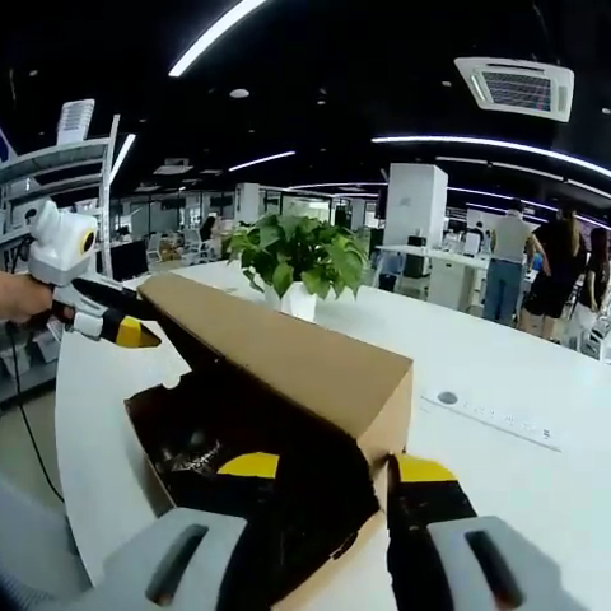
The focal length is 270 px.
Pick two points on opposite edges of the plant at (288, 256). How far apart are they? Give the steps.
True size ≈ 35.0 cm
Edge pixels: (231, 252), (366, 262)
Apparent size = √((366 - 231)² + (262 - 252)²) = 135 px
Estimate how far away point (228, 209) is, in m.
6.132
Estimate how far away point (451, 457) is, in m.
0.324
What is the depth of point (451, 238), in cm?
486.9
